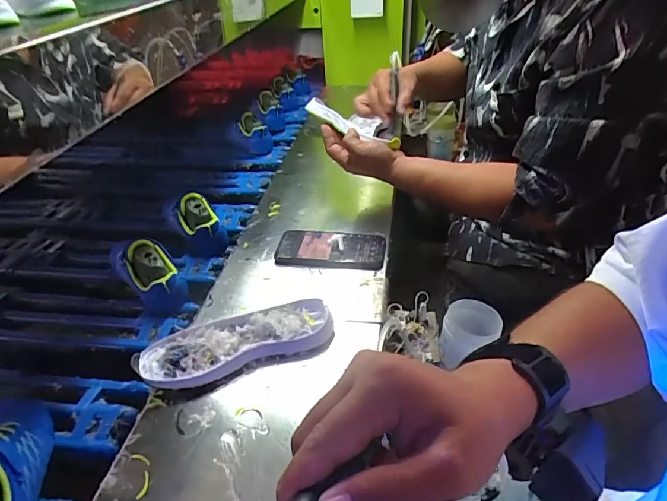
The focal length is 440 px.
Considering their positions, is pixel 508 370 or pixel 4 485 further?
pixel 4 485

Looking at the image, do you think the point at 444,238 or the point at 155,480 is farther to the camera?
the point at 444,238

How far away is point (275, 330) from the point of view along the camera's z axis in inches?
19.80

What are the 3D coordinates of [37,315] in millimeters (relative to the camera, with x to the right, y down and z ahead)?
(-433, 95, 639)

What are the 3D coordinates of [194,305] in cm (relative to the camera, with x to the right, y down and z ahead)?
(-20.1, 8.0, 63.5)

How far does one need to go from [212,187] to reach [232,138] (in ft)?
0.575

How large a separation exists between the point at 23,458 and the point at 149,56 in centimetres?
98.8

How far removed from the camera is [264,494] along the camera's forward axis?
380mm

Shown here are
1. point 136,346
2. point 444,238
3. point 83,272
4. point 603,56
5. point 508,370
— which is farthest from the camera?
point 444,238

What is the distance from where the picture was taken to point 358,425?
0.210 metres

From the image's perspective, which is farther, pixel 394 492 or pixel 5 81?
pixel 5 81

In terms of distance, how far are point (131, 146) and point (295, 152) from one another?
1.519 feet

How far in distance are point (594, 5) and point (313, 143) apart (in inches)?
24.15

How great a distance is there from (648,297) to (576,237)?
0.415 m

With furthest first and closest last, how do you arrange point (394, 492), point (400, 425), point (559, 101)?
point (559, 101)
point (400, 425)
point (394, 492)

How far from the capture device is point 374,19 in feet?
3.813

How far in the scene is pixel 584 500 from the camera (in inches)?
9.41

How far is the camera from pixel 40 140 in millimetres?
838

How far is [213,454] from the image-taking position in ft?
1.359

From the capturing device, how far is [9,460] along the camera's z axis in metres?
0.395

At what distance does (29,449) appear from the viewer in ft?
1.410

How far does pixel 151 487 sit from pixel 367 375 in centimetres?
29.6

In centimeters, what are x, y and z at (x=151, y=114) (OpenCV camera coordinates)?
(-44.8, -33.5, 107.5)
